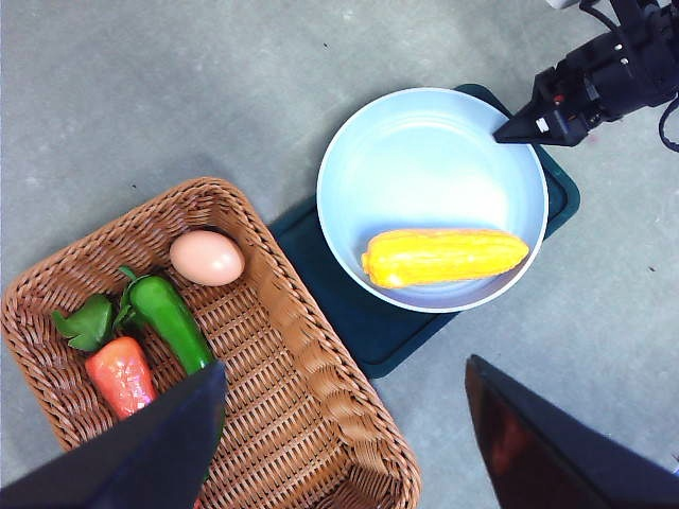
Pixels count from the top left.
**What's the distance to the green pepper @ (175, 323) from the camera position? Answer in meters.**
About 0.374 m

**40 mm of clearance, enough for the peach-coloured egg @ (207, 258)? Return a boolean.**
False

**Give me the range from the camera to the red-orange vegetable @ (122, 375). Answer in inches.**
About 14.1 in

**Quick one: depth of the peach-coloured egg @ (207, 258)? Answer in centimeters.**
About 37.9 cm

